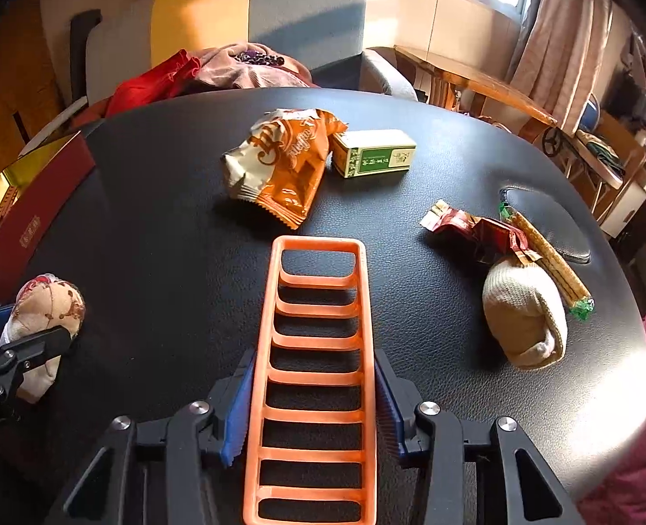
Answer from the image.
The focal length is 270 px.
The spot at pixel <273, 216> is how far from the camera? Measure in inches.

around 7.5 inches

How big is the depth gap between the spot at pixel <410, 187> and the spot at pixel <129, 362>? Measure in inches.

around 4.3 inches

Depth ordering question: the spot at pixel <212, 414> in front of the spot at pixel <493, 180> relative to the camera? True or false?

true

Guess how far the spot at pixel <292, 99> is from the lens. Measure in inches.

around 13.4 inches

